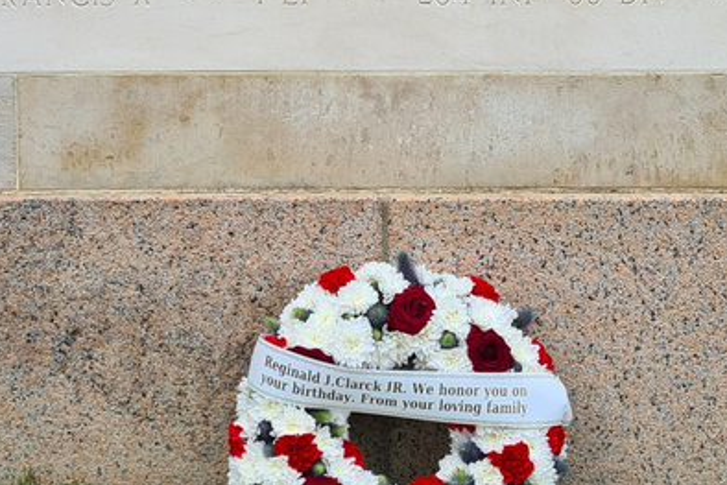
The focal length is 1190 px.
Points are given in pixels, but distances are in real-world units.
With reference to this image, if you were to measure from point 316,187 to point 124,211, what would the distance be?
82 cm

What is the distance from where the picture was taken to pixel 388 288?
4.61 m

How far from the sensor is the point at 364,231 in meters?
4.94

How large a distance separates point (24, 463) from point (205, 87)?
5.78ft

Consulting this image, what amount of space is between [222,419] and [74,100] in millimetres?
1524

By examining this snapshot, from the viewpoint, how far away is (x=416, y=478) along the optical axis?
16.2 ft

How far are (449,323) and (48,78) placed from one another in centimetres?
209

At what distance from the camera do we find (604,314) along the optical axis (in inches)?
193

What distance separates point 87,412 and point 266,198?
1162mm

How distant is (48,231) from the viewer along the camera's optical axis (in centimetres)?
500

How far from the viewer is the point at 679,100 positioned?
5.12m

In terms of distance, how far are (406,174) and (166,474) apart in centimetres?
162

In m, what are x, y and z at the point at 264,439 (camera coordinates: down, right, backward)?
(0.75, -0.37, -4.55)

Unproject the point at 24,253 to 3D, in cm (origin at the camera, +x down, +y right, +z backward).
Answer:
(5, -141, -501)

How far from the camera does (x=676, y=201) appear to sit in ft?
16.0

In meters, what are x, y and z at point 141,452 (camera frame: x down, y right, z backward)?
(0.87, -0.92, -5.00)

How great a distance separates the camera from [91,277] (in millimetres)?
4997

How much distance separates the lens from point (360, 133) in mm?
5185
